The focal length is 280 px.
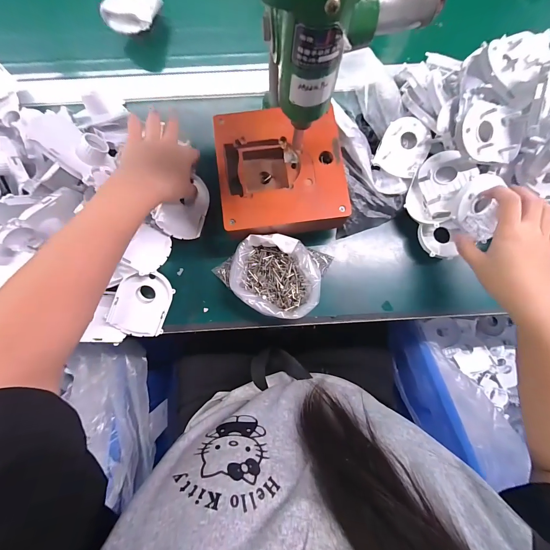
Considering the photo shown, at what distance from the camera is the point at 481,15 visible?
698 mm

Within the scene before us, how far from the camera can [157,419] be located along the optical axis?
0.663m

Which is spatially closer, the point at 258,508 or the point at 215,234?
the point at 258,508

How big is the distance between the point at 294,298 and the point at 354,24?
0.870 feet

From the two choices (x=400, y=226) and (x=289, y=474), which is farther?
(x=400, y=226)

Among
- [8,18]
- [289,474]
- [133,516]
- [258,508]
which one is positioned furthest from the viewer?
[8,18]

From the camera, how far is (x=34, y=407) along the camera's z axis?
200mm

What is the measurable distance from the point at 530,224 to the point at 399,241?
0.143 meters

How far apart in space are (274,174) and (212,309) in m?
0.199

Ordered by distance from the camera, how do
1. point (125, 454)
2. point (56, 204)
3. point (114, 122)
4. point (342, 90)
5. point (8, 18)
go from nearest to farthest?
point (56, 204) < point (114, 122) < point (342, 90) < point (125, 454) < point (8, 18)

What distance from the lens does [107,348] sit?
474 millimetres

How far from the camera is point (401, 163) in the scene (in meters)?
0.393

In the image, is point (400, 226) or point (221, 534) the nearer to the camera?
point (221, 534)

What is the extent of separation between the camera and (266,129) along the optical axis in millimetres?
349

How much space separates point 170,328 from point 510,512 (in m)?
0.371

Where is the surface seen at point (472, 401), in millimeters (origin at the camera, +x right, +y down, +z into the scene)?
(348, 223, 500)

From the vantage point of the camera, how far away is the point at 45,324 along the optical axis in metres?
0.228

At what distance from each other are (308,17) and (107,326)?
0.371 metres

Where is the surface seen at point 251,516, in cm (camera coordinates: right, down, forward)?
(-1.7, 18.2, 21.4)

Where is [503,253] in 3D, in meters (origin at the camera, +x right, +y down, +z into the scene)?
(0.236, -0.023, 0.293)

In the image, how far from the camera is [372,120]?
40.7 centimetres

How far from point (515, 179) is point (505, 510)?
1.154ft

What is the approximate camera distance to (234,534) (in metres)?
0.201
